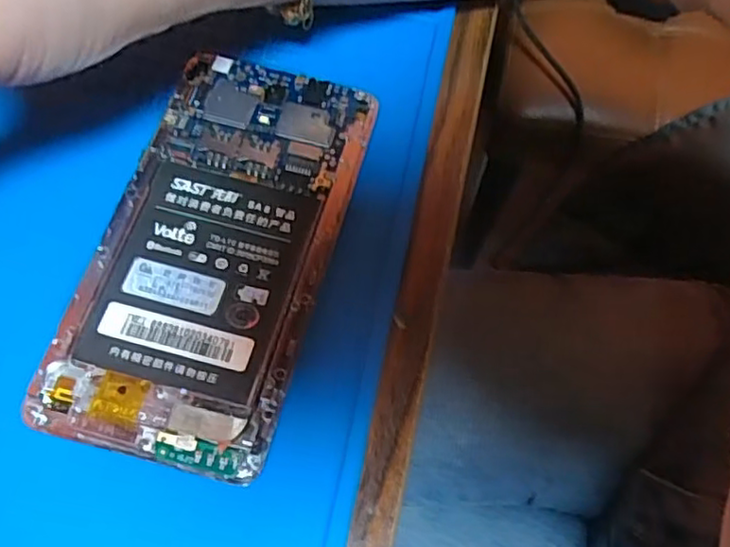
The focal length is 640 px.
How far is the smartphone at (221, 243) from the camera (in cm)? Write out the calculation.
Edge pixels: (265, 66), (134, 457)
Actual size parallel to the image plane ≈ 13.2 cm
Size in the image = √((265 − 134)² + (457 − 66)²) = 412 px
Distance = focal length × actual size ÷ size in the image = 640 × 13.2 ÷ 412 = 20.5 cm
